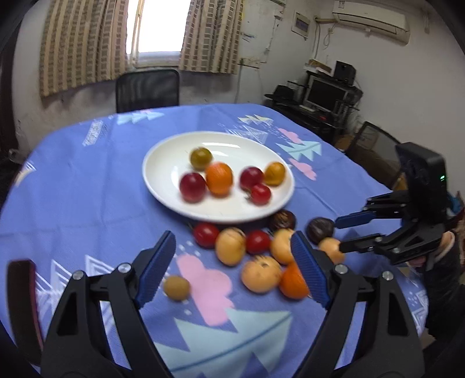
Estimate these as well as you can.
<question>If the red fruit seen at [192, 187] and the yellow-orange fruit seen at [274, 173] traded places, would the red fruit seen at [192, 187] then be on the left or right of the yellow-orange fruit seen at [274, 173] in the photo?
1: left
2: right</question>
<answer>2</answer>
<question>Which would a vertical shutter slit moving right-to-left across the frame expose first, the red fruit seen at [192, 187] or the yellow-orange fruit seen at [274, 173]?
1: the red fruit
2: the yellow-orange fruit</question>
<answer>2</answer>
